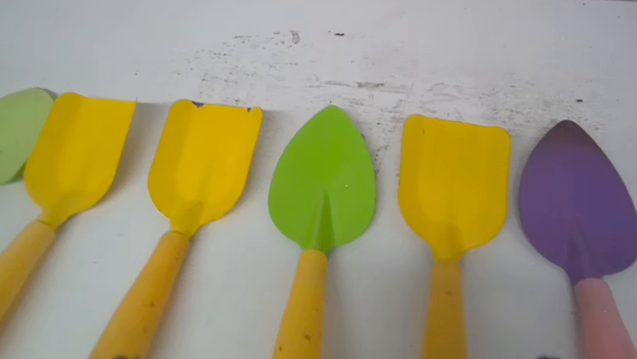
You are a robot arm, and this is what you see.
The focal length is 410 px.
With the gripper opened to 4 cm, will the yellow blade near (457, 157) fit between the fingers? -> Nope
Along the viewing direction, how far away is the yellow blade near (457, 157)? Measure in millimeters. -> Roughly 294 mm from the viewpoint.
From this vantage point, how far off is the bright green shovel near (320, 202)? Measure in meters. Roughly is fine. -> It's about 0.28 m away.
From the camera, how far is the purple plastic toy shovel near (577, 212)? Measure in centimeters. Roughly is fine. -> Somewhere near 28 cm.
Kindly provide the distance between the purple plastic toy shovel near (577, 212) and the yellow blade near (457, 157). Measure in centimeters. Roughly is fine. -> Approximately 9 cm.
